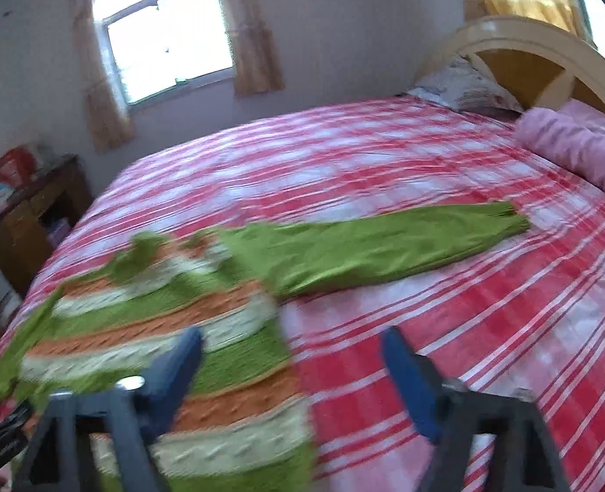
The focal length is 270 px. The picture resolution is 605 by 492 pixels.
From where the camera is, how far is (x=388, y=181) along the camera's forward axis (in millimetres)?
476

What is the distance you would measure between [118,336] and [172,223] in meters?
0.28

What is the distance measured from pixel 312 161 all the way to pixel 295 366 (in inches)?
19.72

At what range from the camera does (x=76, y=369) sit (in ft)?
0.74

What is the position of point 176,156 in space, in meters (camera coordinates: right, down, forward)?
(-0.535, -0.390, 1.013)

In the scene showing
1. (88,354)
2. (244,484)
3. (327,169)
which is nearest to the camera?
(244,484)

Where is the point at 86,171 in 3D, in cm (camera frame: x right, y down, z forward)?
(-191.7, -69.5, 175.3)

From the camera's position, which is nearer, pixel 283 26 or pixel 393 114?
pixel 393 114

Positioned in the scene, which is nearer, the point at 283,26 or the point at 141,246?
the point at 141,246

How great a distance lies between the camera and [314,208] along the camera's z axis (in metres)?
0.44

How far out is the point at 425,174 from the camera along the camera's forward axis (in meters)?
0.48

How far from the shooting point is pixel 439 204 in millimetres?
390

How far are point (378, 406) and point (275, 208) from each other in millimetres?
359

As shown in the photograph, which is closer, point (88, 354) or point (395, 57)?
point (88, 354)

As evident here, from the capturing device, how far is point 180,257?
1.220 feet

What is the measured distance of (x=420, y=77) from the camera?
1.53 m

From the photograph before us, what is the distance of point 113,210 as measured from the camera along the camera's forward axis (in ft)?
2.14

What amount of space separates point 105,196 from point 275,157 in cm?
70.1

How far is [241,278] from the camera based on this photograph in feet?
1.05

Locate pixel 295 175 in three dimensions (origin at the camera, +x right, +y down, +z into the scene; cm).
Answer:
(-1.3, -15.0, 56.2)

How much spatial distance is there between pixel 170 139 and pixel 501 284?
2297mm

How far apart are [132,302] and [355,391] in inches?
12.43

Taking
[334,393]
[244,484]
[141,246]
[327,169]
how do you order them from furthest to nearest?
1. [327,169]
2. [141,246]
3. [334,393]
4. [244,484]
